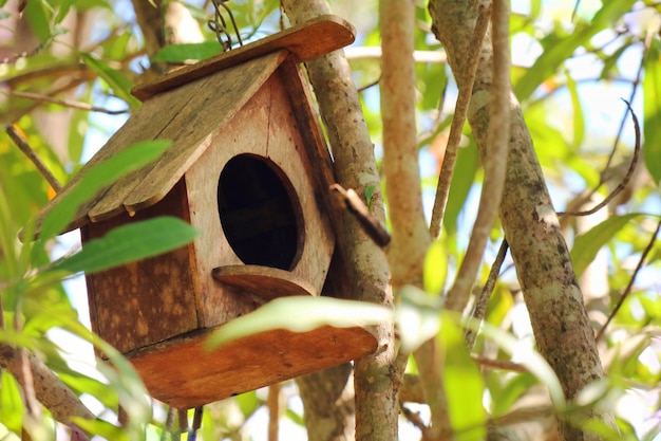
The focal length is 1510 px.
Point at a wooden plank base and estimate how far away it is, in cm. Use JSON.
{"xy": [243, 362], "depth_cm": 96.4}
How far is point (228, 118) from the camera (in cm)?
95.4
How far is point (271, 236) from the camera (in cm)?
108.8
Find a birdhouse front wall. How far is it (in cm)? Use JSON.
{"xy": [263, 200], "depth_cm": 108.8}
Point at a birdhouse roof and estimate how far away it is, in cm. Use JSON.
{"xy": [195, 114], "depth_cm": 98.5}
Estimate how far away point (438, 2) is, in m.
1.07
